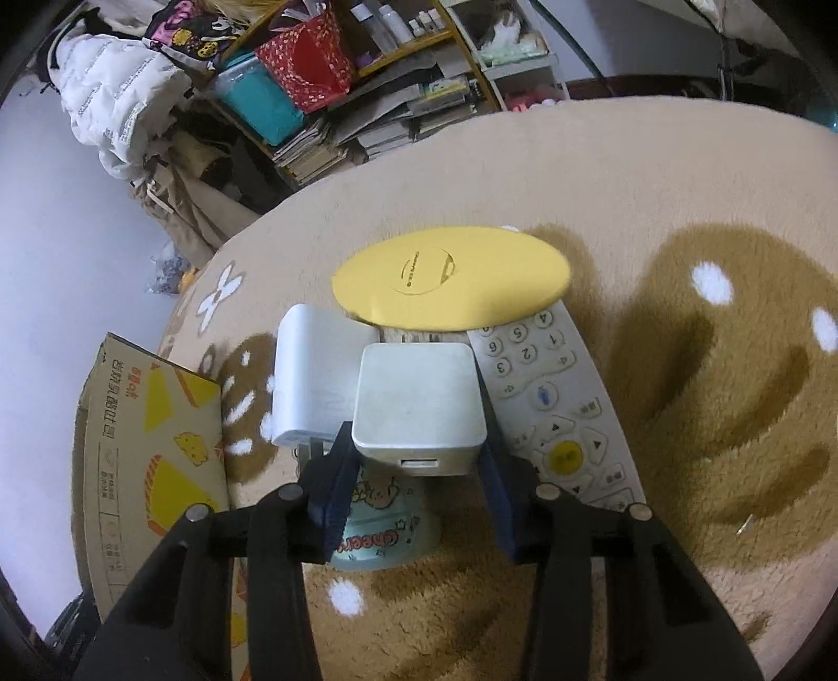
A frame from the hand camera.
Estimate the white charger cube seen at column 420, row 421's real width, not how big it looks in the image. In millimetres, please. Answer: Best guess: 43 millimetres.
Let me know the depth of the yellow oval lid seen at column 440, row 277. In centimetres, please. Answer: About 14.2 centimetres from the camera.
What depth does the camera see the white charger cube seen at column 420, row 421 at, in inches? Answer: It's roughly 4.1 inches from the lens.
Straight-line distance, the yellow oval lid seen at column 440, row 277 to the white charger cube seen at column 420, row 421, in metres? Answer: 0.068 metres
